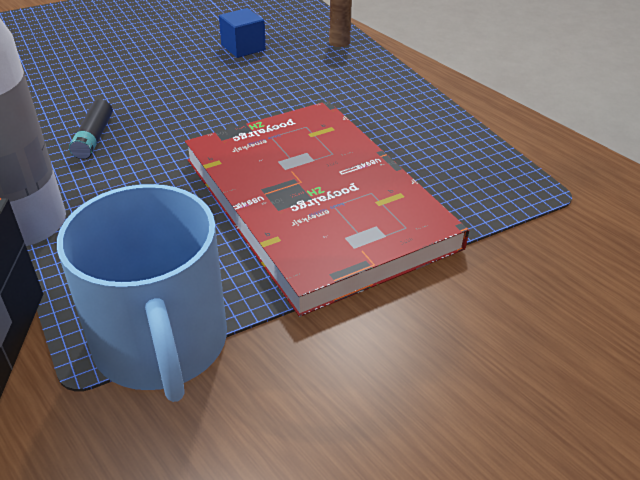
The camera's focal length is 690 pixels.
Depth reading at the mug @ (140, 251) (centimetres)?
42.7 centimetres.

Depth to the block @ (242, 32), please. (in centimetres)
68.1 centimetres.

What is the depth value of the book @ (322, 205) (centimetres)?
49.1 centimetres.

